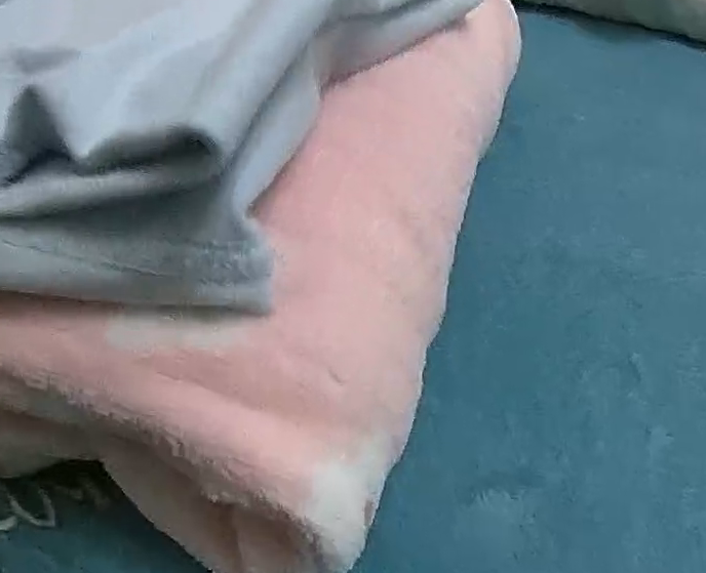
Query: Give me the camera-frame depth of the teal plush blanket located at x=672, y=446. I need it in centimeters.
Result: 15.0 centimeters
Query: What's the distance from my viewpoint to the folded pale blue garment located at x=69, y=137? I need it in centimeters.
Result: 9.8 centimeters
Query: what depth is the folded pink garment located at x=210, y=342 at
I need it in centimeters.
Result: 10.3 centimeters
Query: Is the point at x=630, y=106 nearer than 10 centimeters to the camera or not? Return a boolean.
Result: false
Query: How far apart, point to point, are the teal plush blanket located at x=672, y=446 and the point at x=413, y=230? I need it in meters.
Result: 0.092 meters
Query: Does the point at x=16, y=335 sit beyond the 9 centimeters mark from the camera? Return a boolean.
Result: true
